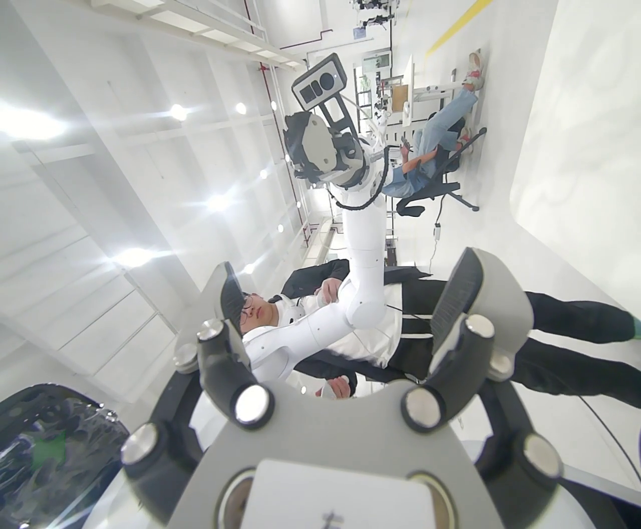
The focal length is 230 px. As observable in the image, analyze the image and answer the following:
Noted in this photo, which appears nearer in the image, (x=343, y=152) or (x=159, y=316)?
(x=343, y=152)

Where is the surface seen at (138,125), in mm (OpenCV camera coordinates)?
(-3435, -2083, 3805)

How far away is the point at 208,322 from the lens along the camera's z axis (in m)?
0.08

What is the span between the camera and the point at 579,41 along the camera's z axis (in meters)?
0.26

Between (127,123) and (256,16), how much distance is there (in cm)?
442.5

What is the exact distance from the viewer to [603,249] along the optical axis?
0.788 feet

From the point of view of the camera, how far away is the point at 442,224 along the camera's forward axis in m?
3.49

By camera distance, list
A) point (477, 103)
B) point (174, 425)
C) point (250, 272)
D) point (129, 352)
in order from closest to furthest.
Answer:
point (174, 425)
point (477, 103)
point (129, 352)
point (250, 272)

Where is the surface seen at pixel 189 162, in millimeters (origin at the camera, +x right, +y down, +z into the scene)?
(-2973, -1692, 4400)

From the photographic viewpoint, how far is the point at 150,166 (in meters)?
3.89

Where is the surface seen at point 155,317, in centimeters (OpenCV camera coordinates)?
(-333.9, 127.4, 404.7)

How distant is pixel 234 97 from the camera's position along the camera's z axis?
524.3 centimetres

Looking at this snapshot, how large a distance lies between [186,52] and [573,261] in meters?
6.65

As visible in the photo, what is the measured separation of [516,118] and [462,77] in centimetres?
129.2

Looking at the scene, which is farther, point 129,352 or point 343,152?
point 129,352

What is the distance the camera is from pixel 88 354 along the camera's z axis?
333.8 centimetres

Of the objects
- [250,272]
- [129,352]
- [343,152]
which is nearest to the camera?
[343,152]

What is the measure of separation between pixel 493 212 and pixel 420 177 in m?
0.70

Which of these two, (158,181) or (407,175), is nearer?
(407,175)

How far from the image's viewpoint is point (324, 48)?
19.088 ft

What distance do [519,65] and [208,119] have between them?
537.0 cm

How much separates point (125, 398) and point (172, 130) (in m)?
4.64

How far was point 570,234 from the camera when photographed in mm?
282
